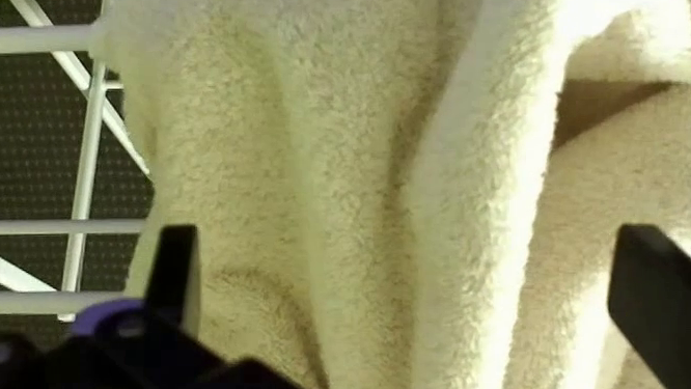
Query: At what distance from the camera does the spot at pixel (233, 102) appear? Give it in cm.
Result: It's about 23.4 cm away.
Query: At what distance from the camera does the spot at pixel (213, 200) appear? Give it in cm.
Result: It's about 24.5 cm away.
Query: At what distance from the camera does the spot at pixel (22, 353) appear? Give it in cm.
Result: It's about 10.4 cm away.
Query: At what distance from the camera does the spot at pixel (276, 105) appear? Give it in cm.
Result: It's about 23.4 cm away.
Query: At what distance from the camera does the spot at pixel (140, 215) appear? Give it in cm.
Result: It's about 141.3 cm away.
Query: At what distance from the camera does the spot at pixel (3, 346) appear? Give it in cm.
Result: It's about 10.4 cm away.
